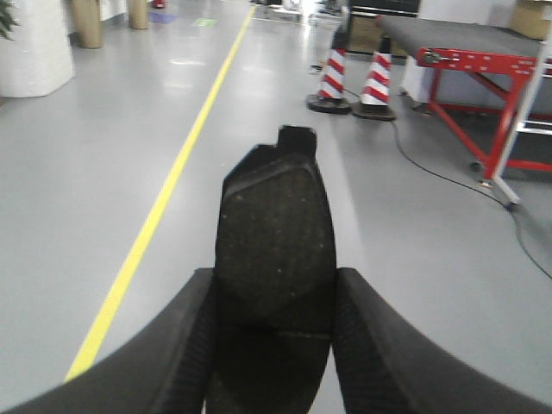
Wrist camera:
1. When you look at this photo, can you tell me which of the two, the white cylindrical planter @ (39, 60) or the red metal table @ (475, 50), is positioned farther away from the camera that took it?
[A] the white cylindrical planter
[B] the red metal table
[A] the white cylindrical planter
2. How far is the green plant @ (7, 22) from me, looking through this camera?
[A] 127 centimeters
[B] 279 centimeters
[B] 279 centimeters
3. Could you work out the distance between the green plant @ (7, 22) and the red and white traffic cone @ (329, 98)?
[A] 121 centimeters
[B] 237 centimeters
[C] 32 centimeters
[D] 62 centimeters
[B] 237 centimeters
